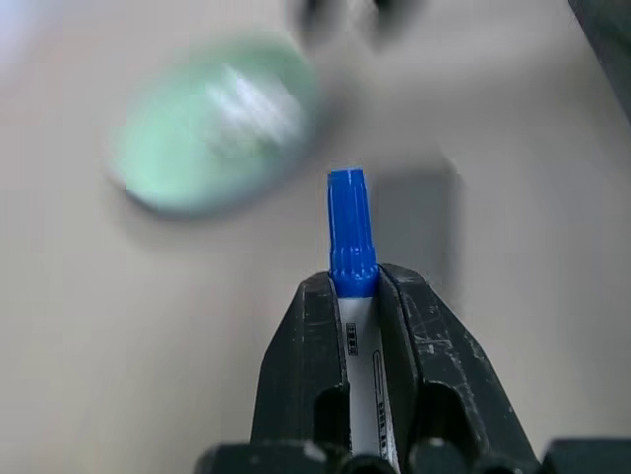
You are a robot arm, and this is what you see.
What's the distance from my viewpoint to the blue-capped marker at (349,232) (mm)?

About 101 millimetres

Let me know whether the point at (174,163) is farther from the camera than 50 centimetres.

No

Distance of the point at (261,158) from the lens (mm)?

About 309 millimetres

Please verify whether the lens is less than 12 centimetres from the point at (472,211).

No

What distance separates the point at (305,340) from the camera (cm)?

About 6.8 centimetres

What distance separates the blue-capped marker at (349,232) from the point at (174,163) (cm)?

About 27.9 centimetres

